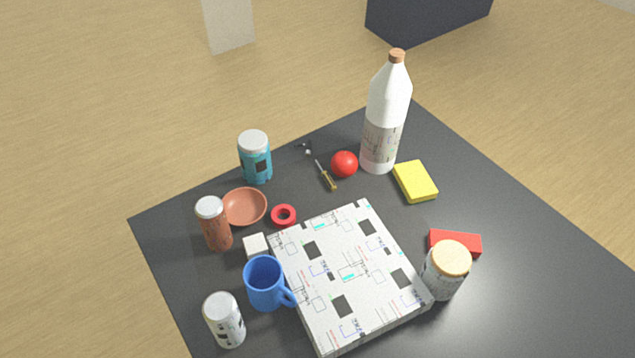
> The jar at column 445, row 269: more than 990 millimeters from the lens or not? Yes or no?
No.
> Is distance camera to the point at column 142, row 94 smaller than 3000 millimeters? Yes or no?
Yes.
> From where this photo was taken, how far away is the bowl at column 244, row 206, in mm? No need to be exact.
It's 910 millimeters away.
> depth of the sponge at column 414, row 182
In mm, please. No need to be exact.
Its depth is about 927 millimeters.
> What distance separates the point at column 353, row 293 from the camera, in mm? No need to be exact.
The depth is 737 millimeters.
> Which one is closer to the lens, the point at column 278, row 153 or the point at column 431, row 345, in this image?
The point at column 431, row 345 is in front.
> Find the distance between the point at column 422, row 291 and the camera. In mm, please. No need to be exact.
I'd say 741 millimeters.
> Between the sponge at column 414, row 182 and the jar at column 445, row 269, what's the distance, in mm? No need to be exact.
It comes to 273 millimeters.
